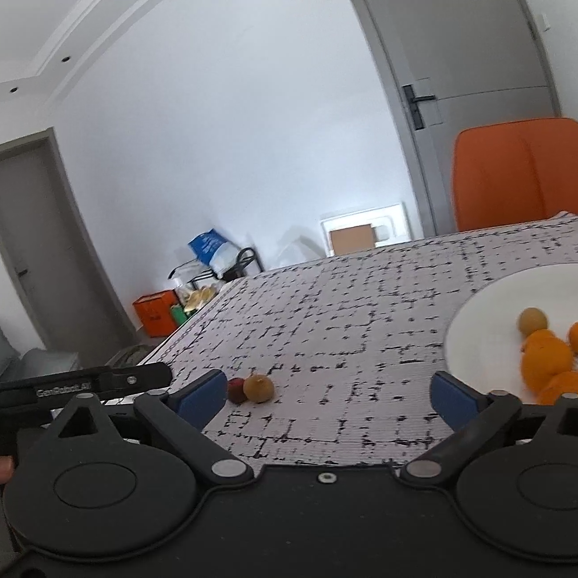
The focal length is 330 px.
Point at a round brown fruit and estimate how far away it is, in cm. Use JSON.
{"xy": [257, 386], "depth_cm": 27.8}
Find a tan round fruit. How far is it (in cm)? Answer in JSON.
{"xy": [531, 319], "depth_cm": 22.2}
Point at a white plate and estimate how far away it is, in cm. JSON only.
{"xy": [484, 340], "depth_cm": 23.3}
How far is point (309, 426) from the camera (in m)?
0.240
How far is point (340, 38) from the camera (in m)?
1.313
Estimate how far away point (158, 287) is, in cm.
240.4
